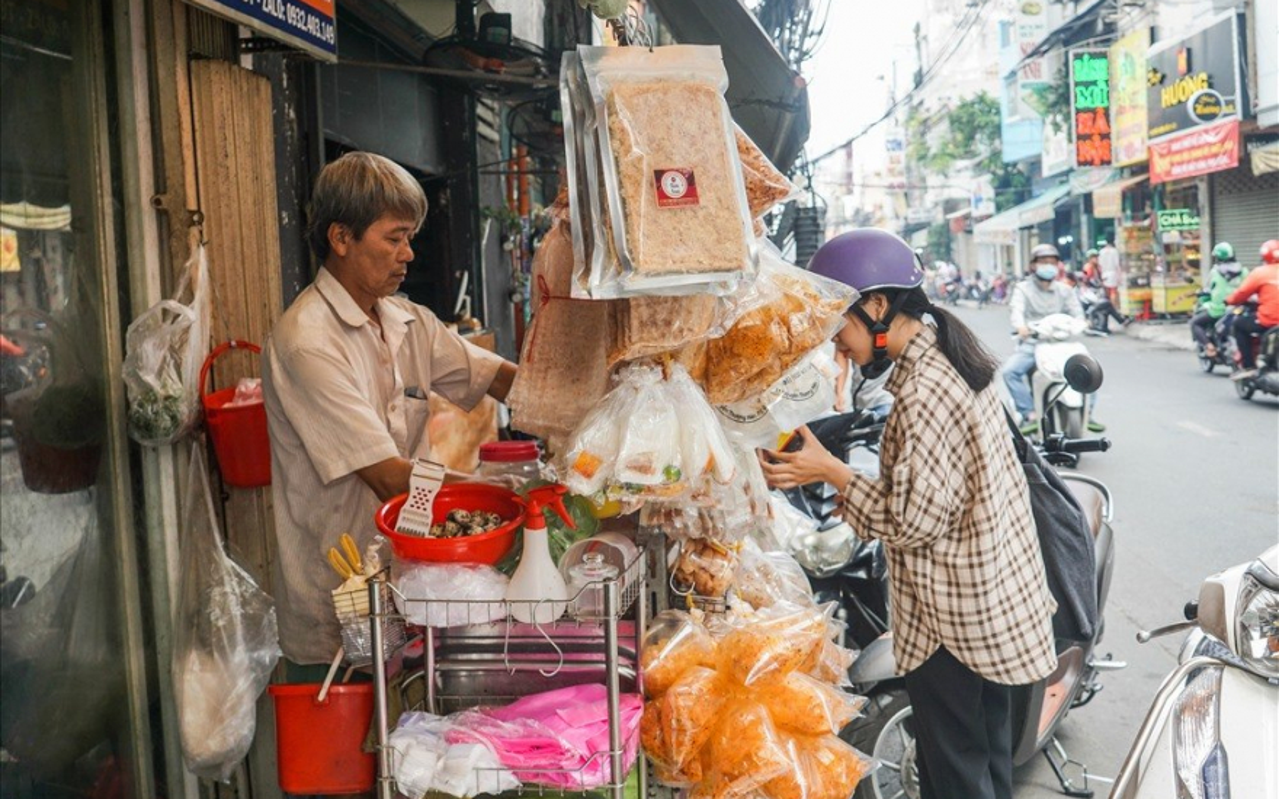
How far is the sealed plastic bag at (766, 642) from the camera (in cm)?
229.9
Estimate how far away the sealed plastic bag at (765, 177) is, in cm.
223.4
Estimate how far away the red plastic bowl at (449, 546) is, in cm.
208.0
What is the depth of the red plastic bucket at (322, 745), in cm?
216.6
